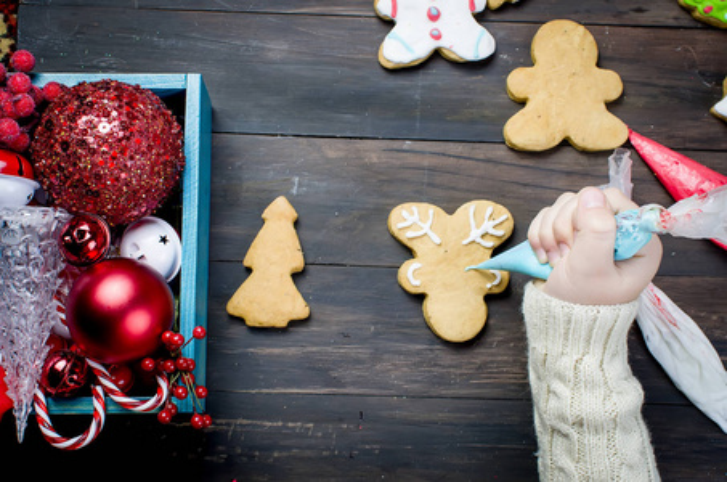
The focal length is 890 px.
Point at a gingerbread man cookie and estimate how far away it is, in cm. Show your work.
Position in the image: (451, 262)
Opposite edges: (443, 211), (459, 341)
Apparent span = sqrt((459 - 443)^2 + (341 - 211)^2) = 131 px
True span ≈ 9.2 cm
Depth = focal length * true span / apparent span = 890 * 9.2 / 131 = 62.5 cm
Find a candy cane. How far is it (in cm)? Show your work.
Position in the image: (124, 397)
Opposite edges: (87, 362), (164, 402)
Apparent span = sqrt((164 - 87)^2 + (402 - 362)^2) = 87 px
True span ≈ 5.4 cm
Depth = focal length * true span / apparent span = 890 * 5.4 / 87 = 55.2 cm
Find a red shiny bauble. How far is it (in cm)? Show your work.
Position in the image: (108, 150)
Opposite edges: (34, 137), (183, 164)
Apparent span = sqrt((183 - 34)^2 + (164 - 137)^2) = 151 px
True span ≈ 9.2 cm
Depth = focal length * true span / apparent span = 890 * 9.2 / 151 = 54.2 cm
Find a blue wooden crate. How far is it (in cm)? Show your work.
Position in the image: (190, 216)
Opposite edges: (174, 74), (180, 408)
Apparent span = sqrt((180 - 174)^2 + (408 - 74)^2) = 334 px
True span ≈ 22.2 cm
Depth = focal length * true span / apparent span = 890 * 22.2 / 334 = 59.2 cm
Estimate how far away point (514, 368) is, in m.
0.63
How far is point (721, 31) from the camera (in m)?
0.65
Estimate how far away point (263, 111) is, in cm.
64.3
